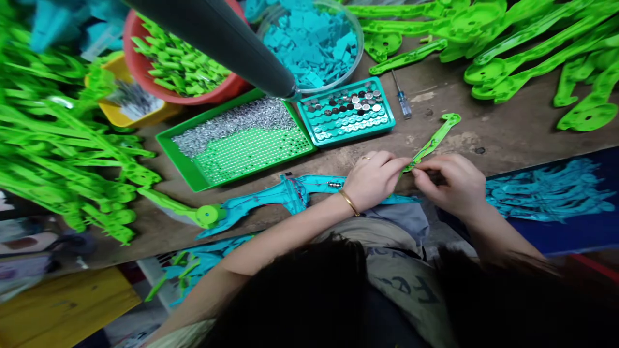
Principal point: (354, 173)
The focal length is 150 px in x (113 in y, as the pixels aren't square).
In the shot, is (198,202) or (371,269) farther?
(198,202)

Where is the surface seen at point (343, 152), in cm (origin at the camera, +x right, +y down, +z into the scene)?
(-1.9, -5.0, 27.3)

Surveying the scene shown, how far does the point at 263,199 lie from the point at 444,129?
0.356m

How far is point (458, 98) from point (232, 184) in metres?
0.456

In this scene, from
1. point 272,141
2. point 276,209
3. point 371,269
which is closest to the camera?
point 371,269

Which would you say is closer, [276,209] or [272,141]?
[272,141]

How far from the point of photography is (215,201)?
0.324 metres

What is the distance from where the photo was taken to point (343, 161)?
275mm

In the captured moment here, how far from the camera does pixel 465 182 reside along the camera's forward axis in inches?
6.84

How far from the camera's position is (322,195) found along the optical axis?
297 millimetres

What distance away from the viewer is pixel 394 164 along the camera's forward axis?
0.201m

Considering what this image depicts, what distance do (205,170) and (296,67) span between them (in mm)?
294

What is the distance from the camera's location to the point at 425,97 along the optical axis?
0.807 ft

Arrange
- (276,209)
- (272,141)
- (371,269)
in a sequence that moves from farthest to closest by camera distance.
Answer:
(276,209), (272,141), (371,269)

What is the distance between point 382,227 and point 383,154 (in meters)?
0.232

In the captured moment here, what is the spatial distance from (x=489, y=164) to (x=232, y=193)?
1.588ft

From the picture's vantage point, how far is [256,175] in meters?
0.299

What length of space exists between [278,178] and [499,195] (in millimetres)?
768

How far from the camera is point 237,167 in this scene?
29.2 centimetres

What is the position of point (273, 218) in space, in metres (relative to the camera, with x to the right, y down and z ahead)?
(-0.165, 0.119, 0.315)

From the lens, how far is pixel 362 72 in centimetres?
25.0

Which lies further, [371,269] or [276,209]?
[276,209]

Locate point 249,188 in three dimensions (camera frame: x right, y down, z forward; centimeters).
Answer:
(-21.1, 3.8, 30.8)
